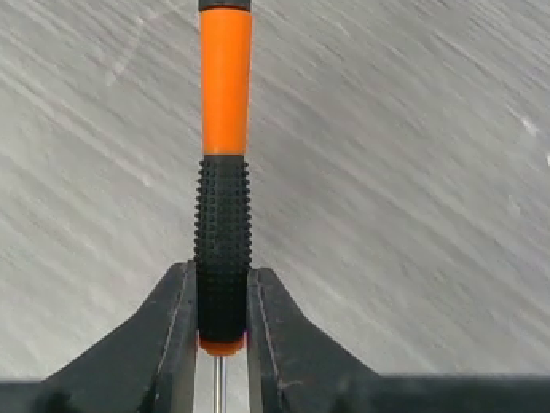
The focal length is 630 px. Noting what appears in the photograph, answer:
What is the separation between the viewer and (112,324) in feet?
0.801

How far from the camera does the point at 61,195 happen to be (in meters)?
0.242

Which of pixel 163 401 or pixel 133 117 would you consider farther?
pixel 133 117

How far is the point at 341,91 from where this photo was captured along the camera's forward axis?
0.247m

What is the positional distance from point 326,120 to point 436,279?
76 millimetres

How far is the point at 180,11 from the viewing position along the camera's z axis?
0.242 m

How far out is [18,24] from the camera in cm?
23.9

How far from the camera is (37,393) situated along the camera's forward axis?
1.45 inches

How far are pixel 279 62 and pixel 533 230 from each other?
0.120 meters

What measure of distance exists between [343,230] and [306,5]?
0.292ft

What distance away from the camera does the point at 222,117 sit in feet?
0.453

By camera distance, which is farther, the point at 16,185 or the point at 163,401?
the point at 16,185

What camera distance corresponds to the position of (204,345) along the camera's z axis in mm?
142

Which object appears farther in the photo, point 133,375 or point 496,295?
point 496,295

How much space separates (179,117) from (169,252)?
5.3 centimetres

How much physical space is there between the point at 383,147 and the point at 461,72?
42 millimetres

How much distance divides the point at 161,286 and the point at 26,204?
141 mm

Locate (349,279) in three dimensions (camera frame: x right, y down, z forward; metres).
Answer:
(0.029, 0.029, 0.250)

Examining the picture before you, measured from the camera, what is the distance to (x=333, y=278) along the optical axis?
9.81 inches

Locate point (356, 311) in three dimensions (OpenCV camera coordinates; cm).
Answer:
(3.2, 4.1, 25.0)

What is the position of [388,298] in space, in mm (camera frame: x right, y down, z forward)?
(44, 36, 251)
